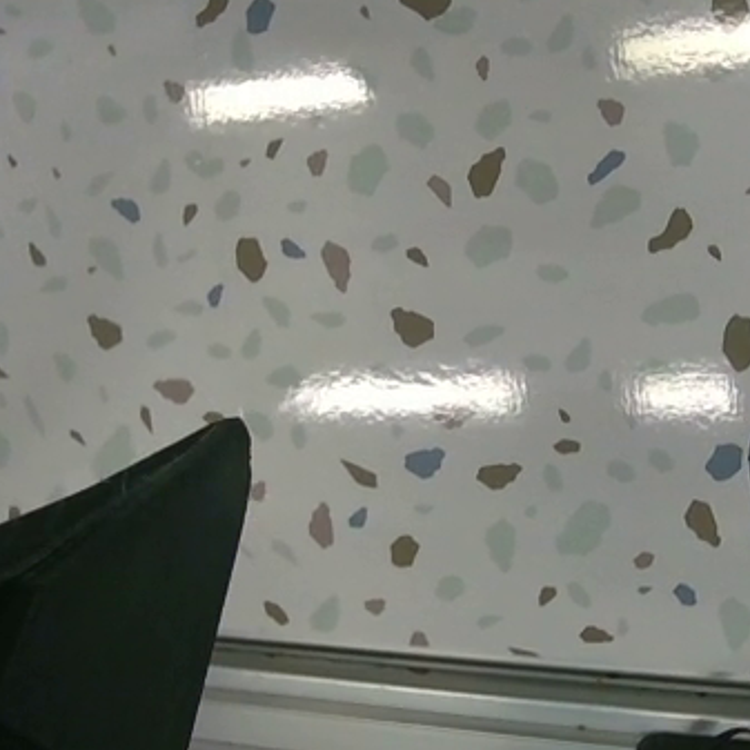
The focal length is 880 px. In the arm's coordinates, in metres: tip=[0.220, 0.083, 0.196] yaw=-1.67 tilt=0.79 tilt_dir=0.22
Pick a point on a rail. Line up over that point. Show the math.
Rail: pixel (426, 726)
Where the gripper would land: (656, 319)
Offset right in the image ≈ -0.096 m
Offset up in the image ≈ -0.186 m
Image right, in the arm's axes = (cos(yaw), sin(yaw)) = (cos(-1.67), sin(-1.67)) = (-0.099, -0.995)
Image up, in the arm's axes = (-sin(yaw), cos(yaw)) = (0.995, -0.099)
Move = offset right × image right + offset up × image up = -0.096 × (-0.099, -0.995) + (-0.186) × (0.995, -0.099) = (-0.176, 0.114) m
Goal = tip + move = (0.220, 0.083) + (-0.176, 0.114) = (0.044, 0.197) m
Length of the move = √((-0.176)² + 0.114²) = 0.210 m
Already lined up (within 0.02 m)? 0.210 ≥ 0.02, so no
